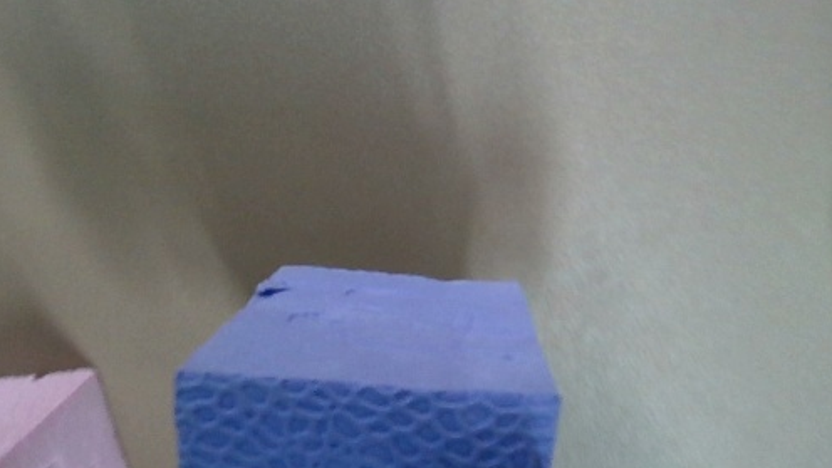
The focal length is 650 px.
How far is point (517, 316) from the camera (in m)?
0.137
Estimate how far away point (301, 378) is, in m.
0.102
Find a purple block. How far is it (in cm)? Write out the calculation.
Position in the image: (369, 415)
Edges: (180, 443), (552, 443)
Span in the image = 552 − 180 = 372 px
True span ≈ 6.0 cm
Depth = focal length × true span ÷ span in the image = 650 × 6.0 ÷ 372 = 10.5 cm
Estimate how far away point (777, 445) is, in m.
0.199
